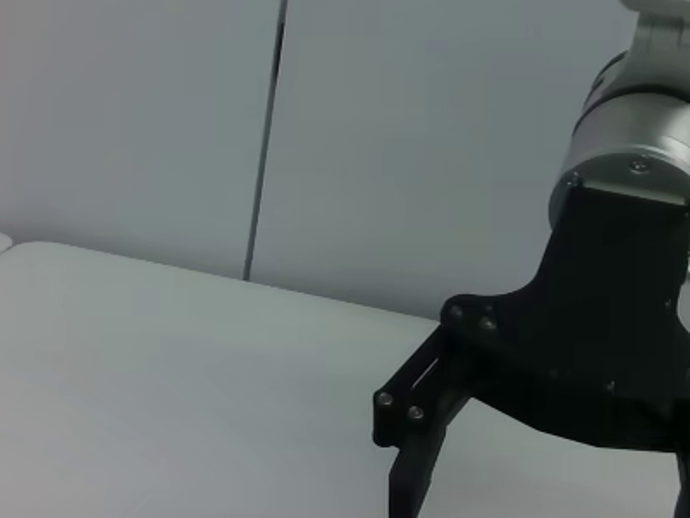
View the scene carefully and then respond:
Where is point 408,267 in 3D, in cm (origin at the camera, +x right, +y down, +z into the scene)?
(5.1, 0.7, 84.6)

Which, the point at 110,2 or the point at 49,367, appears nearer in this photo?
the point at 49,367

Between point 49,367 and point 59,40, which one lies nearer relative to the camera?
point 49,367

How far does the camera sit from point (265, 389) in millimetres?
675

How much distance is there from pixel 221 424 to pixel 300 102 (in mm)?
298

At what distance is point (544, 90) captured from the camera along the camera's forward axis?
0.789 meters

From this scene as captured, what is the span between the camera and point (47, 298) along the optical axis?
75.7cm

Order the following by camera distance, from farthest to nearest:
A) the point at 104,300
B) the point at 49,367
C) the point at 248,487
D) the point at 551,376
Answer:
the point at 104,300
the point at 49,367
the point at 248,487
the point at 551,376

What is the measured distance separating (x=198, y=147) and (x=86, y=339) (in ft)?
0.687

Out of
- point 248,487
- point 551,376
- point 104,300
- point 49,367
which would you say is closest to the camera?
point 551,376

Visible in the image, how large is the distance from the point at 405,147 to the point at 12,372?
1.134ft

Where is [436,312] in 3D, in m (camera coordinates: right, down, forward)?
(0.073, 0.043, 0.851)

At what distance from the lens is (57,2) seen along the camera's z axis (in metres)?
0.818

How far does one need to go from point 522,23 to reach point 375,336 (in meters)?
0.253

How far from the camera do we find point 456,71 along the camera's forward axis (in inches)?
31.21

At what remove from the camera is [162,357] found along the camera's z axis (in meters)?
0.694

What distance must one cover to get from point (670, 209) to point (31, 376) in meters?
0.428

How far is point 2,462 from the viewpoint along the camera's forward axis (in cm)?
54.4

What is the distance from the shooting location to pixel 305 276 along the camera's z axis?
0.860 metres

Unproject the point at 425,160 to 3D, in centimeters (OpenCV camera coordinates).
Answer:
(6.2, -7.6, 81.7)

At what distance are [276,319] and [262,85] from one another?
185 millimetres

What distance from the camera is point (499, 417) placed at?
2.266 ft
